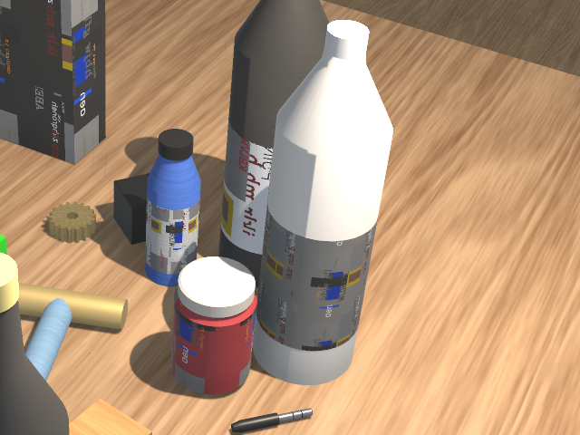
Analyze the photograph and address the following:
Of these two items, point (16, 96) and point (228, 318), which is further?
point (16, 96)

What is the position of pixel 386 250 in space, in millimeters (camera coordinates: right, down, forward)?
(95, 33, 1095)

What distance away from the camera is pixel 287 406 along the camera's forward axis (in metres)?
0.92

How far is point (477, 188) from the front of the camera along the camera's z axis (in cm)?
119.6

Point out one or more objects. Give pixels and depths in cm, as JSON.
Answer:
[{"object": "gear", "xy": [72, 222], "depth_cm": 105.6}, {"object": "plug", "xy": [268, 420], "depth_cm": 88.9}]

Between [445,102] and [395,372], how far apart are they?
47.4 centimetres

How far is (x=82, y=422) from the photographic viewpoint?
0.81 m

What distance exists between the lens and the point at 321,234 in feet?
2.76

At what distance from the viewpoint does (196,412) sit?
900 millimetres

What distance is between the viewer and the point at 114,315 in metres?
0.95

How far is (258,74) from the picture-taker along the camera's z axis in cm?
90.2

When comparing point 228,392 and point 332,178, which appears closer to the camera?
point 332,178

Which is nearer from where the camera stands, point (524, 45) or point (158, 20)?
point (158, 20)

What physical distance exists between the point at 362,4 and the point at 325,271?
219.0 cm

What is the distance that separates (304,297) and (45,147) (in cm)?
41.2

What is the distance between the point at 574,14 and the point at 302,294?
237.1 centimetres

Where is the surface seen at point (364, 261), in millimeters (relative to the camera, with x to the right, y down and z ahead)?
(59, 35, 881)

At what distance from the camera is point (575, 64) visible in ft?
9.18
